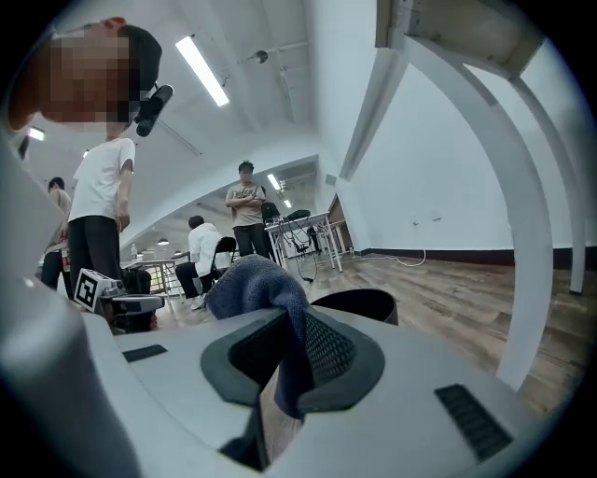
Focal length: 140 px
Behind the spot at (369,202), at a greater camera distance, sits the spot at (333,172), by 0.56 m.
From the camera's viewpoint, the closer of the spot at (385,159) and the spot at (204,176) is the spot at (385,159).
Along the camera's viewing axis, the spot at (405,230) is 1.23 m out.
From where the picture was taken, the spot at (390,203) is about 1.37 m away.
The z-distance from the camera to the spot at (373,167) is 1.46 m.
